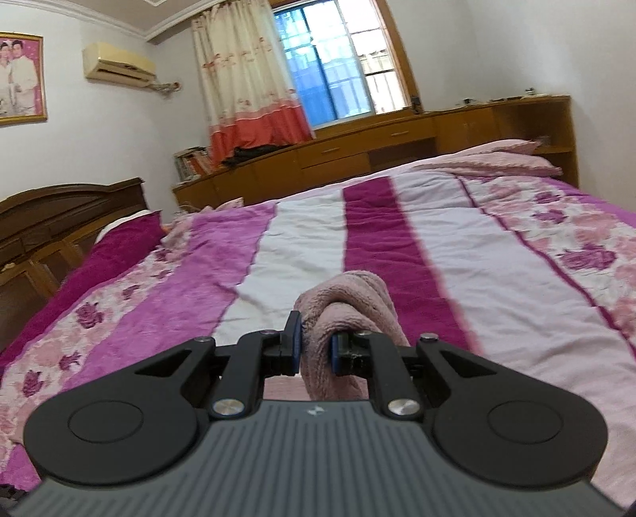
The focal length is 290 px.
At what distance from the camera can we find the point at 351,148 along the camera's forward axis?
2294 mm

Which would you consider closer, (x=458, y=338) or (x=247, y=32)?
(x=458, y=338)

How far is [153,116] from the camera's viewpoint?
232.1 cm

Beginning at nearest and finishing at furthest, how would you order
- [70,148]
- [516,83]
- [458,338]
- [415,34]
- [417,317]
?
[458,338] < [417,317] < [70,148] < [516,83] < [415,34]

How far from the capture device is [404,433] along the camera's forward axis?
4.7 centimetres

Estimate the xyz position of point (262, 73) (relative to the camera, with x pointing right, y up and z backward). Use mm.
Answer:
(-493, 1614, -2347)

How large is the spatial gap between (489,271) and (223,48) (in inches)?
117.40

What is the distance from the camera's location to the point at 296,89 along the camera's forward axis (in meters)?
2.62

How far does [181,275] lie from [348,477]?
43.09 inches

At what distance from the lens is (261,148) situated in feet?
7.99

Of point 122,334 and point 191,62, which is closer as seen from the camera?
point 122,334

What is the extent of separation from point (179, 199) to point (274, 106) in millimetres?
1204

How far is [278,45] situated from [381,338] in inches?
117.79

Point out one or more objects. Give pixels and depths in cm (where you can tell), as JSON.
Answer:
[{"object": "dark wooden headboard", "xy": [60, 215]}, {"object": "pink pillow", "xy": [501, 159], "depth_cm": 89.2}]

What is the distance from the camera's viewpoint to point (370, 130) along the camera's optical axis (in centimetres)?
224.6

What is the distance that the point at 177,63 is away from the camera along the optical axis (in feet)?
8.17

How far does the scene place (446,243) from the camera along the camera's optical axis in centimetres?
64.6

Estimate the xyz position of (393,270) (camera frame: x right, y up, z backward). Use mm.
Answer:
(167, -44, -621)
